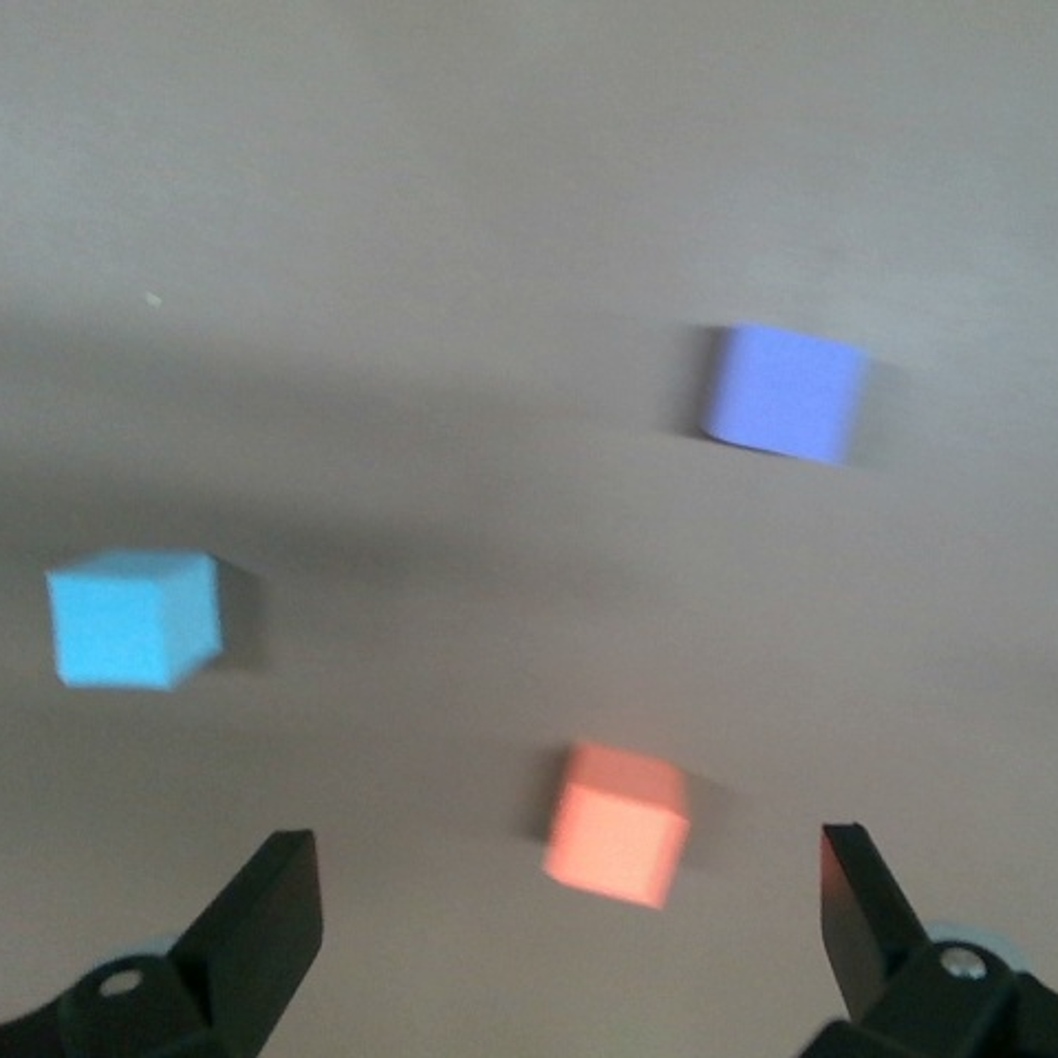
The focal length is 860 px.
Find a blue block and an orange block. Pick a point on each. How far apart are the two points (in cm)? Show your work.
Blue block: pixel (133, 611), depth ≈ 45.0 cm
Orange block: pixel (618, 825), depth ≈ 48.1 cm
Offset in the image plane ≈ 28.5 cm
Depth offset = 48.1 − 45.0 = 3.1 cm
Distance = √(offset in the image plane² + depth offset²) = √(28.5² + 3.1²) = 28.7 cm
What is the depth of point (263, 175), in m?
0.460
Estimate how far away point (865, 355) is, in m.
0.479
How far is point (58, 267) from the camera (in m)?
0.471
